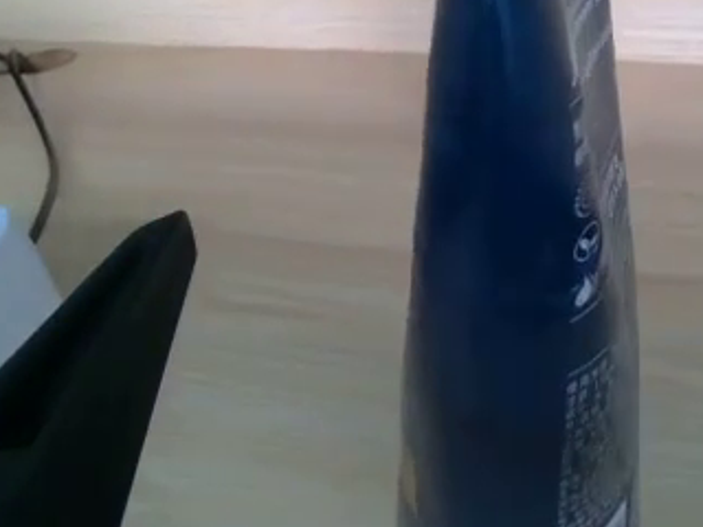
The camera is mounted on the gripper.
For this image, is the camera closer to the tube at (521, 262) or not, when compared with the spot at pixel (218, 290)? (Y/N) Y.
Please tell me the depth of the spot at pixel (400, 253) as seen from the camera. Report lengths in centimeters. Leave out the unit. 32.5
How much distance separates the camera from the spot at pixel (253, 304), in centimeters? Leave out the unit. 31.0
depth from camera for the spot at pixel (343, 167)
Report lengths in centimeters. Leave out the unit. 39.1
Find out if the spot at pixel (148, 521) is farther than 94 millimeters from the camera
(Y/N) Y.
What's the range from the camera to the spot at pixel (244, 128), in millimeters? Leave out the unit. 443
